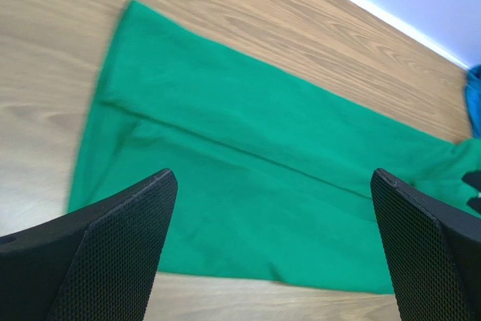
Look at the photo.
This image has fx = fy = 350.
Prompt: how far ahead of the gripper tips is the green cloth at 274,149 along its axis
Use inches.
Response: approximately 6.1 inches

